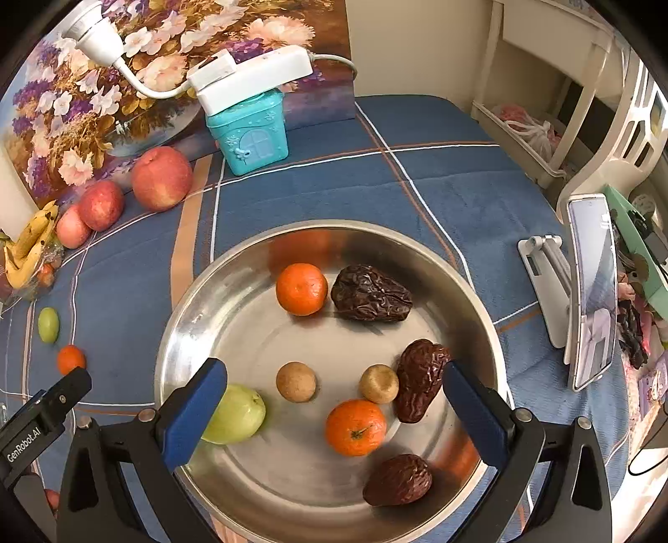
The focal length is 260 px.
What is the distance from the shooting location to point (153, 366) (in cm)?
17.2

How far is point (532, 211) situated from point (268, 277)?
0.957ft

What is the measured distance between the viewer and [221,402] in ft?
0.43

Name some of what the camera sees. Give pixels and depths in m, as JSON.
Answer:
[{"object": "green fruit", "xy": [238, 414], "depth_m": 0.129}, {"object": "round steel bowl", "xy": [201, 301], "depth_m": 0.169}, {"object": "teal tin", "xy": [251, 134], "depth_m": 0.219}]

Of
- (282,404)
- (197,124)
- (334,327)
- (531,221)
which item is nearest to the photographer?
(282,404)

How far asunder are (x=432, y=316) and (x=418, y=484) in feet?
0.37

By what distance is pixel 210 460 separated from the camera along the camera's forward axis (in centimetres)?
13.2

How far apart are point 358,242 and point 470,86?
437 mm

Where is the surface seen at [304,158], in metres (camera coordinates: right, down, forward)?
(-0.032, -0.145, 0.262)

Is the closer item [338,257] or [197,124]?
[338,257]

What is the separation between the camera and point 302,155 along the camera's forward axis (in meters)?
0.27

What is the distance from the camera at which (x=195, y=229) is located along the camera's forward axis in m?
0.22

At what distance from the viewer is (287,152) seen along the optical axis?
0.27 m

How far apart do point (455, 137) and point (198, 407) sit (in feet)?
1.27

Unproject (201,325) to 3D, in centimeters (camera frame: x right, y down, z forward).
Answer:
(-9.7, 2.9, 17.1)

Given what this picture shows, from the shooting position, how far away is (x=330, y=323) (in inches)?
7.22

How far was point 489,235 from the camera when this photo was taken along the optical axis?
8.14 inches

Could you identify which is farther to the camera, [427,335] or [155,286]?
[155,286]
